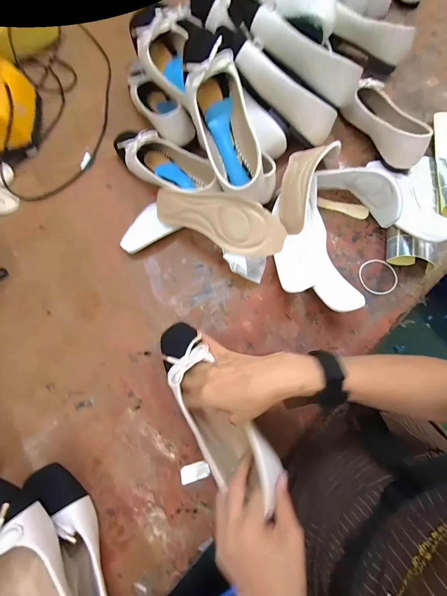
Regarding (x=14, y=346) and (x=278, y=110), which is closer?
(x=14, y=346)

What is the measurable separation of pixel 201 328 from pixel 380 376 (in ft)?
0.826

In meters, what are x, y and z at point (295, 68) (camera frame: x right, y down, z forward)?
(0.130, -0.415, 0.478)

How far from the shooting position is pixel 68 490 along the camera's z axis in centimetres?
34.2

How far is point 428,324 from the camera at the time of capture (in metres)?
1.129

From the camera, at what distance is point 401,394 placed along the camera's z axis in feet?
0.919

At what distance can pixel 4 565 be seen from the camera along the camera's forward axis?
29.4 cm

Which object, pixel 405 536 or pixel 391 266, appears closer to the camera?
pixel 405 536

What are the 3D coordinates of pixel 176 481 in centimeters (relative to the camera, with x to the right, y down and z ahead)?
(-6.5, 25.3, 36.4)

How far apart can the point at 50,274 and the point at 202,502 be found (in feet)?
1.392

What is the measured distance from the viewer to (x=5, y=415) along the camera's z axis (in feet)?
1.280

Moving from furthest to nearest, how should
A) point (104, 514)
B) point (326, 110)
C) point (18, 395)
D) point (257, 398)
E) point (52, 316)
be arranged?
1. point (326, 110)
2. point (52, 316)
3. point (18, 395)
4. point (104, 514)
5. point (257, 398)

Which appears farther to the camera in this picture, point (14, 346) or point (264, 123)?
point (264, 123)

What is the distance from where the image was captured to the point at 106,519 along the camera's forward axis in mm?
353

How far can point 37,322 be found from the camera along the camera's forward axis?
0.429 metres

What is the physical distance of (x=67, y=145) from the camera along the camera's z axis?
0.571 metres

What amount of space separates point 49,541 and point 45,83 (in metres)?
0.859

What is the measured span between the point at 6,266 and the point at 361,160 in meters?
0.706

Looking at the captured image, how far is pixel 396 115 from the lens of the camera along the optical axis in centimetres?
52.8

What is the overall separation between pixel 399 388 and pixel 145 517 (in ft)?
1.189

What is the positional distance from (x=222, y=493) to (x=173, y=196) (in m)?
0.420

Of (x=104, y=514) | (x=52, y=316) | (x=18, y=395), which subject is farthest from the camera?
(x=52, y=316)

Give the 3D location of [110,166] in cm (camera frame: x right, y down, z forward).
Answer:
(-22.8, -26.6, 53.7)
